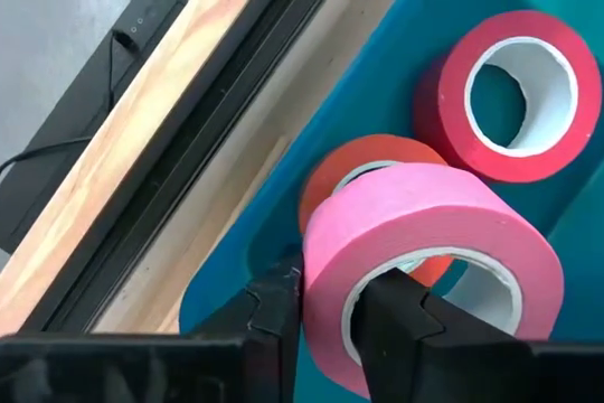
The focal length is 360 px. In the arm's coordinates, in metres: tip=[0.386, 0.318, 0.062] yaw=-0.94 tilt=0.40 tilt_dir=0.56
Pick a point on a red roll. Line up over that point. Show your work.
Red roll: at (524, 43)
Where the gripper would land: (324, 267)
Offset right in the picture ≈ 0.074 m
Offset up in the picture ≈ 0.077 m
Picture right, in the arm's axes = (cos(yaw), sin(yaw)) = (cos(-0.94), sin(-0.94)) = (0.590, -0.808)
Picture up, in the arm's axes = (-sin(yaw), cos(yaw)) = (0.808, 0.590)
Move = offset right × picture right + offset up × picture up = 0.074 × (0.590, -0.808) + 0.077 × (0.808, 0.590) = (0.106, -0.014) m
Goal = tip + move = (0.386, 0.318) + (0.106, -0.014) = (0.492, 0.304) m
Distance to move = √(0.106² + (-0.014)²) = 0.107 m
Lined up before the move (within 0.02 m)? 0.107 ≥ 0.02, so no
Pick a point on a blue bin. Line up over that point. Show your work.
Blue bin: at (583, 205)
Where the gripper would land: (324, 267)
Offset right in the picture ≈ 0.121 m
Offset up in the picture ≈ 0.020 m
Picture right, in the arm's axes = (cos(yaw), sin(yaw)) = (cos(-0.94), sin(-0.94)) = (0.590, -0.808)
Picture up, in the arm's axes = (-sin(yaw), cos(yaw)) = (0.808, 0.590)
Move = offset right × picture right + offset up × picture up = 0.121 × (0.590, -0.808) + 0.020 × (0.808, 0.590) = (0.088, -0.086) m
Goal = tip + move = (0.386, 0.318) + (0.088, -0.086) = (0.474, 0.232) m
Distance to move = √(0.088² + (-0.086)²) = 0.123 m
Lined up before the move (within 0.02 m)? 0.123 ≥ 0.02, so no
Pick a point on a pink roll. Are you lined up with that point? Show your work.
Pink roll: at (416, 212)
Where the gripper would land: (324, 267)
Offset right in the picture ≈ 0.015 m
Offset up in the picture ≈ 0.016 m
Picture right, in the arm's axes = (cos(yaw), sin(yaw)) = (cos(-0.94), sin(-0.94)) = (0.590, -0.808)
Picture up, in the arm's axes = (-sin(yaw), cos(yaw)) = (0.808, 0.590)
Move = offset right × picture right + offset up × picture up = 0.015 × (0.590, -0.808) + 0.016 × (0.808, 0.590) = (0.022, -0.003) m
Goal = tip + move = (0.386, 0.318) + (0.022, -0.003) = (0.408, 0.315) m
Distance to move = √(0.022² + (-0.003)²) = 0.022 m
Lined up (within 0.02 m)? 0.022 ≥ 0.02, so no
